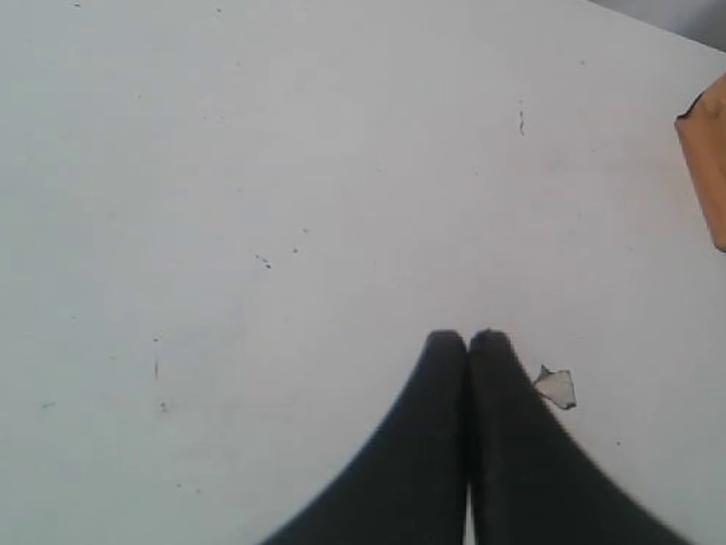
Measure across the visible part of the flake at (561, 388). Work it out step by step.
True span ≈ 1.8 cm
Edges: (537, 375), (575, 396)
Span in the image = √((575 - 537)² + (396 - 375)²) = 43 px
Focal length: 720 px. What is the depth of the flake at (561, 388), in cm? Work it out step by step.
Distance from the camera = focal length · true span / span in the image = 720 · 1.8 / 43 = 30.1 cm
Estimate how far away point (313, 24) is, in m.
0.48
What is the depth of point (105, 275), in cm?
28.3
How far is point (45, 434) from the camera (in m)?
0.23
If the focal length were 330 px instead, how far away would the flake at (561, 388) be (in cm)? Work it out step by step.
Distance from the camera = focal length · true span / span in the image = 330 · 1.8 / 43 = 13.8 cm
